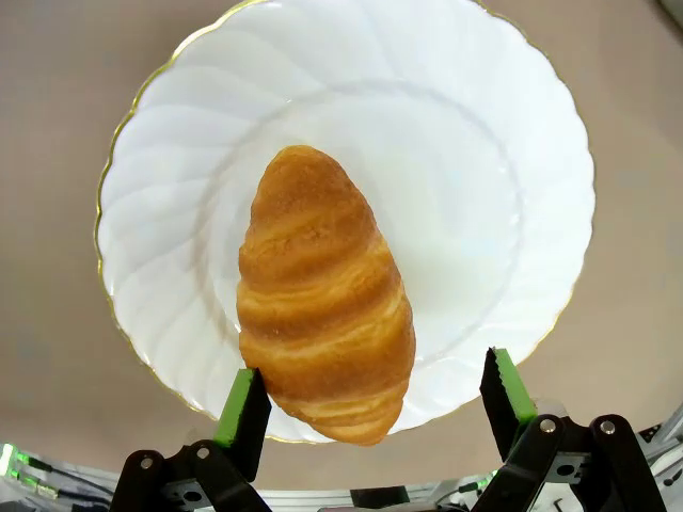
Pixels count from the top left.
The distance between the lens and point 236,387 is 12 centimetres.
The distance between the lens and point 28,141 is 11 centimetres.
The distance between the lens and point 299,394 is 13 centimetres.
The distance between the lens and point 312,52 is 11 centimetres.
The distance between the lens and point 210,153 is 12 centimetres.
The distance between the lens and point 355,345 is 13 centimetres.
